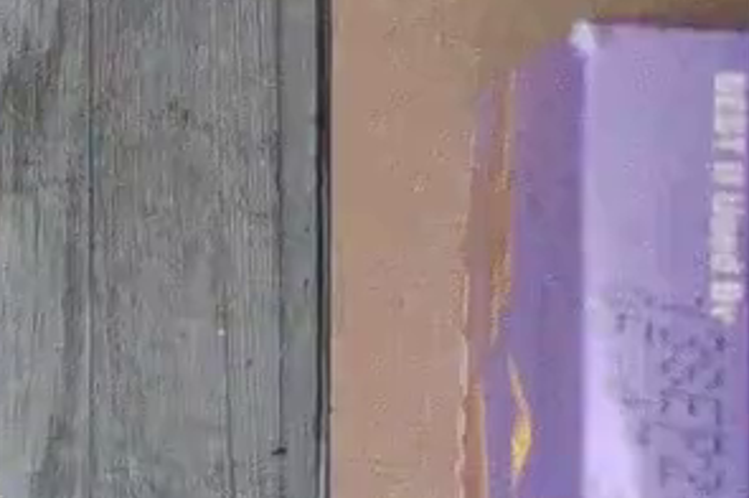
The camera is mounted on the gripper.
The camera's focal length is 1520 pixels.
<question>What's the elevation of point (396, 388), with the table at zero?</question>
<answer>0 mm</answer>
